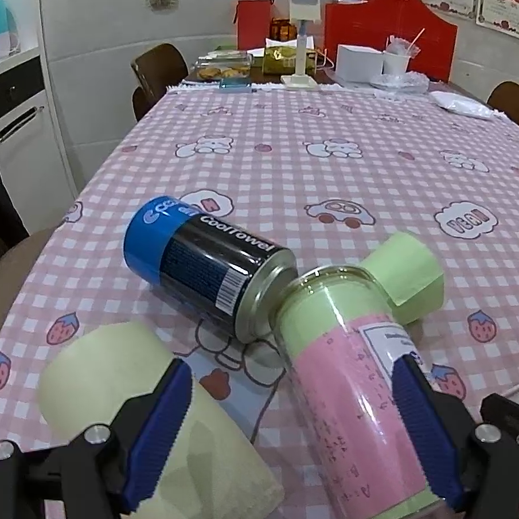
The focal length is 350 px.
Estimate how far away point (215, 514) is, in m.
0.101
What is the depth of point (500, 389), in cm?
21.0
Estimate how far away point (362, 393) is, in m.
0.143
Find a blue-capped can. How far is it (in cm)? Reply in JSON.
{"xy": [218, 267], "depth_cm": 19.9}
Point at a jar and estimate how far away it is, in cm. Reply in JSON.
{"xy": [339, 339], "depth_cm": 16.2}
